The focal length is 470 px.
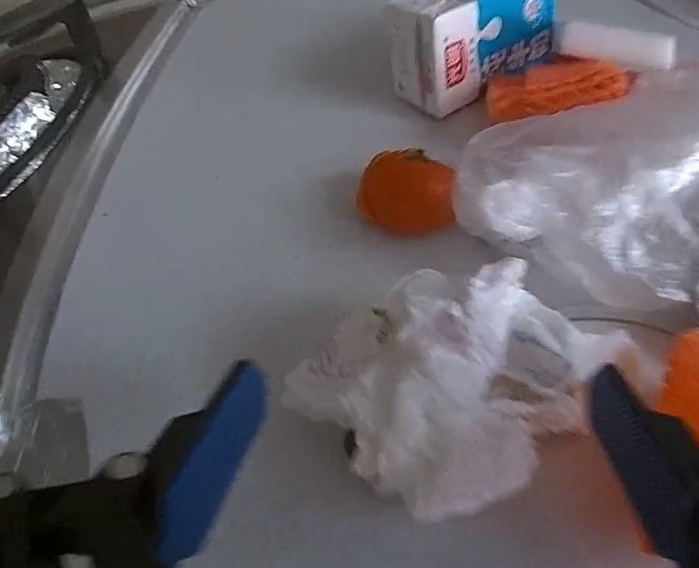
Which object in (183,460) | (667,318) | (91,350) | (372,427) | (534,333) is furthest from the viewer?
(91,350)

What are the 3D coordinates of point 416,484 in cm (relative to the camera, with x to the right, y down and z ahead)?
(1.6, 5.2, 11.4)

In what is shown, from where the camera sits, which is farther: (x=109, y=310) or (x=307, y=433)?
(x=109, y=310)

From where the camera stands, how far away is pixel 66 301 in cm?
21.5

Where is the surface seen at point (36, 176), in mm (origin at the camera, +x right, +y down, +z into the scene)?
(-214, -66, 263)

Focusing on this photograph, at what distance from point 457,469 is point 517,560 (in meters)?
0.06

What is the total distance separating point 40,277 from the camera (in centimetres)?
21.8

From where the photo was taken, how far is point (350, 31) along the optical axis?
1.024ft

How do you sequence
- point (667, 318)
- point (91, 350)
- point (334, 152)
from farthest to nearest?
1. point (334, 152)
2. point (91, 350)
3. point (667, 318)

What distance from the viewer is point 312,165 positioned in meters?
0.24

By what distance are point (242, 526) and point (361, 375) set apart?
0.08m

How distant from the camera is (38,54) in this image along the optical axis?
0.36m

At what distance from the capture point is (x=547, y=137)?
157 millimetres

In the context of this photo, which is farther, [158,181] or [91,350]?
[158,181]

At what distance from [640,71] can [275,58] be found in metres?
0.24

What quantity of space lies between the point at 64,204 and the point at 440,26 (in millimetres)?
231

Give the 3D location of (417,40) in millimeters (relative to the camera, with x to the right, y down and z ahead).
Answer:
(31, -122, 214)

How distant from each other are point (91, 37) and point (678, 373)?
0.44m

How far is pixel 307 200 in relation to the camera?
228 mm

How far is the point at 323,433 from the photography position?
16.8cm

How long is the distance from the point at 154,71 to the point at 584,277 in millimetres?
330

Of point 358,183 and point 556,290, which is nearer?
point 556,290

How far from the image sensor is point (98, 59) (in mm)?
326
